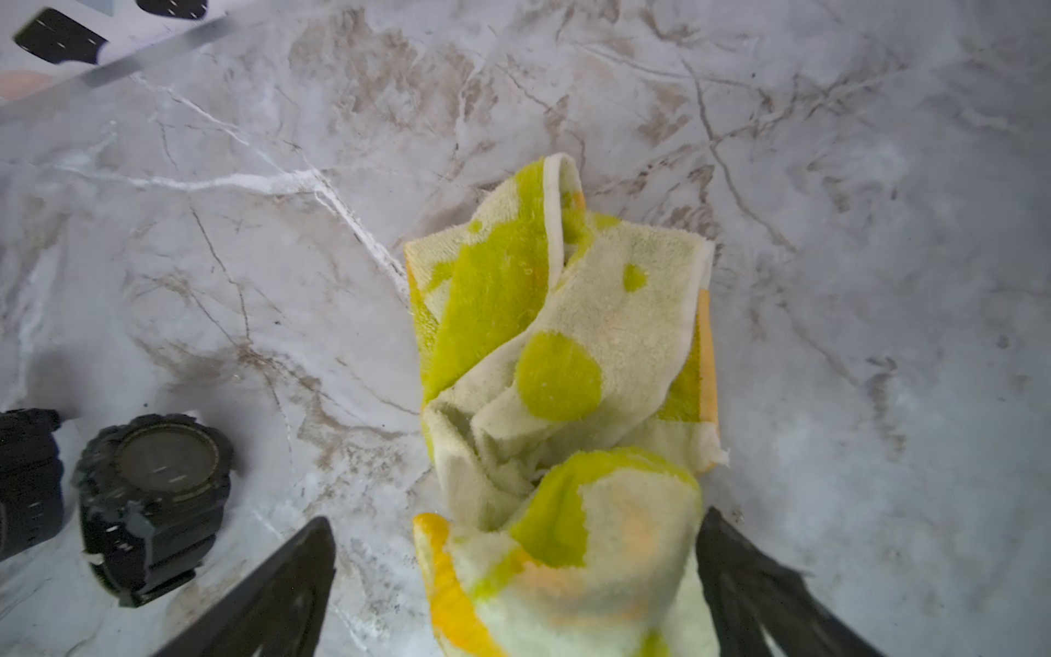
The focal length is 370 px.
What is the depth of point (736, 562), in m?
0.079
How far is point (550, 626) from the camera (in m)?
0.096
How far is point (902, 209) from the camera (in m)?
0.149
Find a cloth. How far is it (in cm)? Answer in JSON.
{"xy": [568, 341], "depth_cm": 13.9}
